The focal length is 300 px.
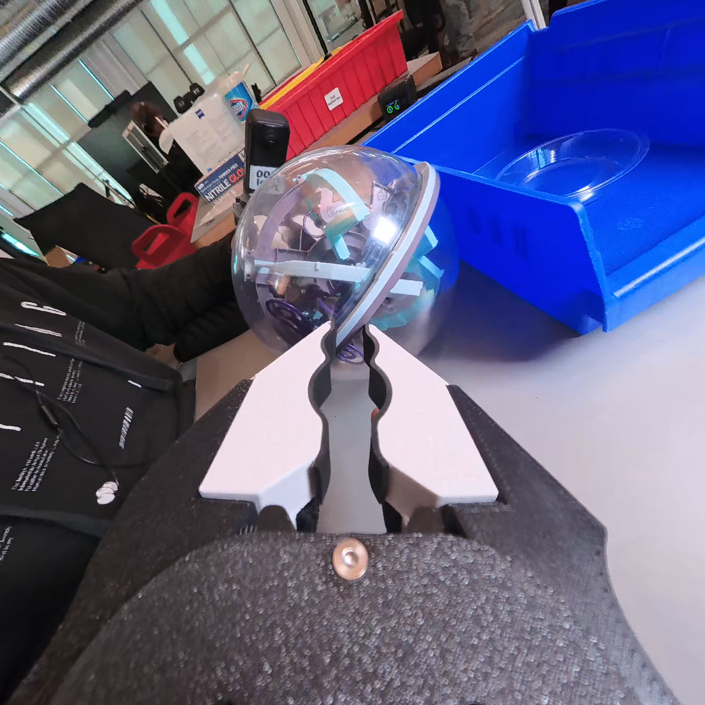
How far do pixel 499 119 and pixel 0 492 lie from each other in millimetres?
569

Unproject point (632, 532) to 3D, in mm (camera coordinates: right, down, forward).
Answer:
(122, 79, 129)

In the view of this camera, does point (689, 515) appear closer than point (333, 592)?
No

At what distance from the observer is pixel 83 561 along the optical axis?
0.710ft

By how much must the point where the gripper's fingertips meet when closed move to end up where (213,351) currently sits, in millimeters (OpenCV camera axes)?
(-200, 13, 274)

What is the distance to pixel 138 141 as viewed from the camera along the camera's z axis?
89.67 inches

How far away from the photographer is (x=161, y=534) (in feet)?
0.185

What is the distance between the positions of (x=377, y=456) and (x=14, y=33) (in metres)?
7.022

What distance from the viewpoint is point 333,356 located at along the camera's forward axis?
130 millimetres

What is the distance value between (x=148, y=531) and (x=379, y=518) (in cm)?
15.5

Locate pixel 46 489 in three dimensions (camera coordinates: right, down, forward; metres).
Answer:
(-0.227, 0.102, 0.220)

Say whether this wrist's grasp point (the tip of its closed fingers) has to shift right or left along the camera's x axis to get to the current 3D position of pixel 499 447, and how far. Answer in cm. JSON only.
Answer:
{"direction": "right", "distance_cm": 3.7}

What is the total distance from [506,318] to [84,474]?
0.360 m

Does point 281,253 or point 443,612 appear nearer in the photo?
point 443,612

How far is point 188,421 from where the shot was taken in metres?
0.342

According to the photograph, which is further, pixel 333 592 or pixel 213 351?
pixel 213 351

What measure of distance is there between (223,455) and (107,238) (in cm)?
143.3

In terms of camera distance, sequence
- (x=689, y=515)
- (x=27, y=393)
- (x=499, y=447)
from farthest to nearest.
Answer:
(x=27, y=393) → (x=689, y=515) → (x=499, y=447)

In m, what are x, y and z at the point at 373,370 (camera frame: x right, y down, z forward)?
(0.007, 0.006, 0.105)

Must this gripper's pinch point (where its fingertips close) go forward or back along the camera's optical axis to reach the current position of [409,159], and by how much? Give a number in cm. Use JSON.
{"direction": "forward", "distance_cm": 6.6}

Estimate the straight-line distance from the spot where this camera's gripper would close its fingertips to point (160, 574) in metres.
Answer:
0.119

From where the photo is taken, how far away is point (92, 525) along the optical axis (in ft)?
0.742

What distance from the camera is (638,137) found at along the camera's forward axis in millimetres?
239

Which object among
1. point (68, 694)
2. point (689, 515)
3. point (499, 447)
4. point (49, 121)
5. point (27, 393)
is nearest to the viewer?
point (68, 694)

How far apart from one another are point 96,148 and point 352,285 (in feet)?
22.111

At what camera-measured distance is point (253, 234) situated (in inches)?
6.25

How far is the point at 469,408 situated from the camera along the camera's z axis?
86mm
